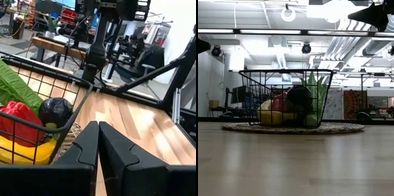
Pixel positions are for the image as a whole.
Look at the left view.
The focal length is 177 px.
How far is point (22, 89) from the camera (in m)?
0.344
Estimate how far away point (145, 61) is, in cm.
320.7
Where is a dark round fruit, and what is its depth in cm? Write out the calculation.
Position in the image: (54, 111)
Opposite edges: (55, 123), (57, 97)
Span in the image = √((57 - 55)² + (123 - 97)²) = 26 px
Physical span ≈ 4.8 cm
Distance = focal length · physical span / span in the image = 177 · 4.8 / 26 = 32.7 cm
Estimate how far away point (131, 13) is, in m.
0.440
